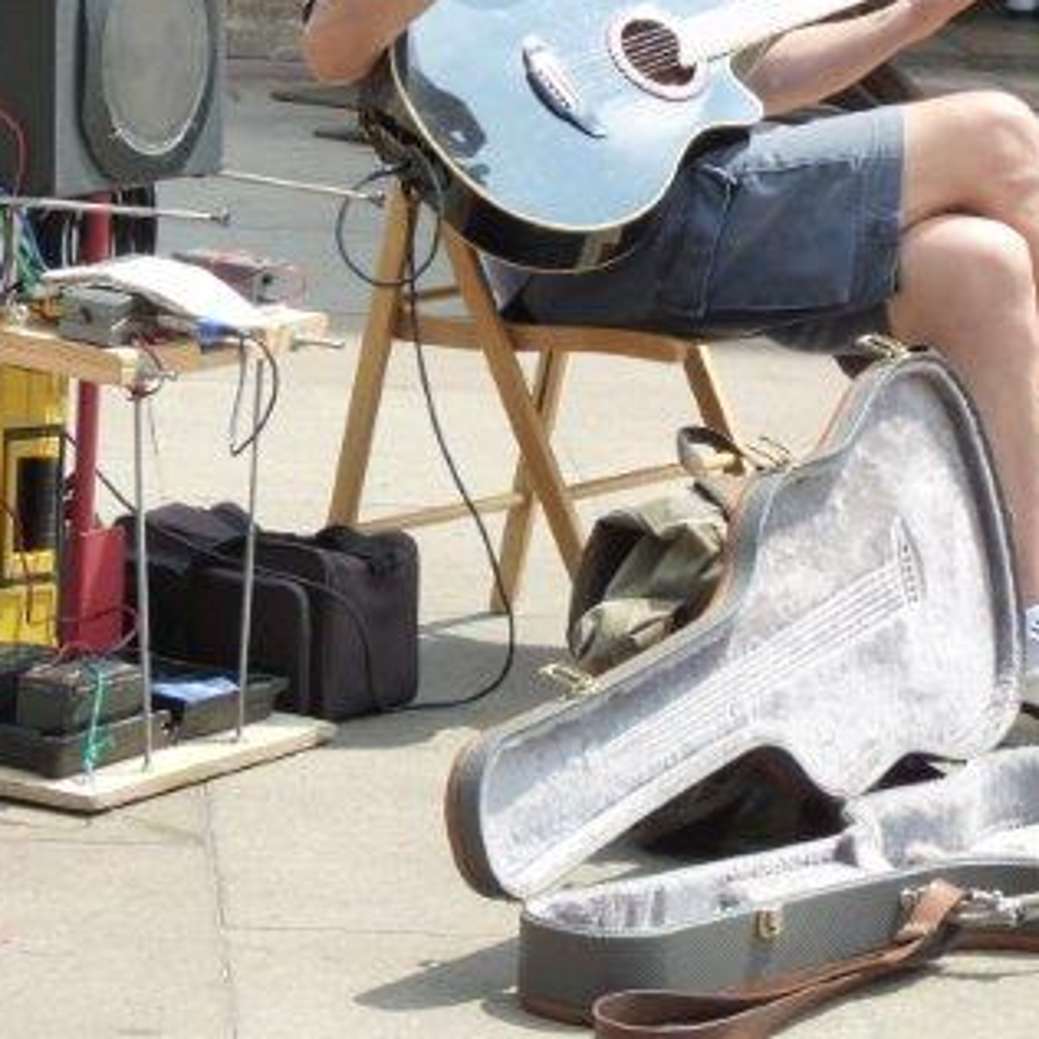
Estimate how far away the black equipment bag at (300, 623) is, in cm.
505.1
